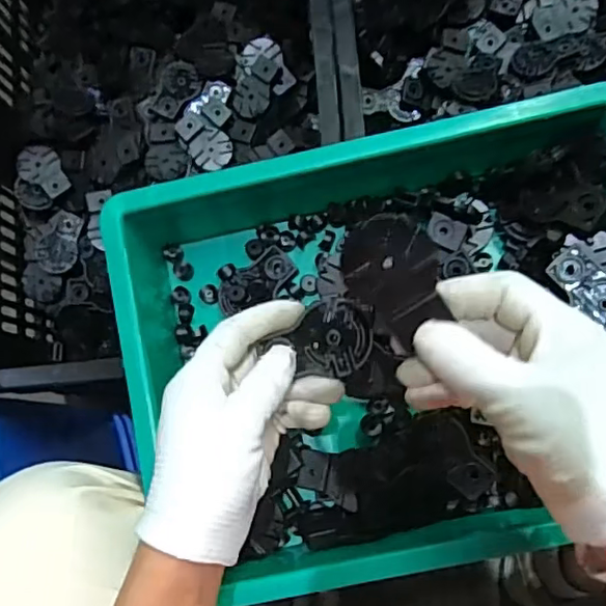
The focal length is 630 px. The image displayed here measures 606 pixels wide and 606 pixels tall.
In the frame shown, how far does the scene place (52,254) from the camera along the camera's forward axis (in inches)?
25.72

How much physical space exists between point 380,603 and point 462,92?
1.830 ft

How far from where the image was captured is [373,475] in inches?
16.03

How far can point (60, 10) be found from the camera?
2.483 ft

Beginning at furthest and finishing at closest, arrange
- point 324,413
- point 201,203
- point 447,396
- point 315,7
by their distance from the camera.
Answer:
point 315,7, point 201,203, point 324,413, point 447,396

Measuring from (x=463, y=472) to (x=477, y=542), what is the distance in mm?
65

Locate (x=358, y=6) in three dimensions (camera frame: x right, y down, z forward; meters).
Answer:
(0.060, -0.315, 0.695)

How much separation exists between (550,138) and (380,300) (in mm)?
216

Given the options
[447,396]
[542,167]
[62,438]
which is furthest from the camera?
[62,438]

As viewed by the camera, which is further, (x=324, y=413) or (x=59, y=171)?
(x=59, y=171)

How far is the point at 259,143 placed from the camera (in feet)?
2.125

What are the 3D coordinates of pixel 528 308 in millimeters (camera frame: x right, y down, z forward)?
(101, 3, 276)

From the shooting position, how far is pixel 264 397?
0.314m

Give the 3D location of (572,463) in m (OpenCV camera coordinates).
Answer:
(0.108, 0.064, 0.244)

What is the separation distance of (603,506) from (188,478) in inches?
7.13

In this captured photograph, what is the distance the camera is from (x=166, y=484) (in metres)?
0.294

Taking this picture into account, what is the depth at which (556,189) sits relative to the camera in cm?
41.5

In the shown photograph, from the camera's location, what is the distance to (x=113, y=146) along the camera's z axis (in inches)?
25.36

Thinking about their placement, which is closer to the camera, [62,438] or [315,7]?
[315,7]

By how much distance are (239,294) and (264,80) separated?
298mm

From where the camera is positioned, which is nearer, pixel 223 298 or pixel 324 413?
pixel 324 413

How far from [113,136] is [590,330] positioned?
1.724 feet

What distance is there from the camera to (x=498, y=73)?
2.039ft
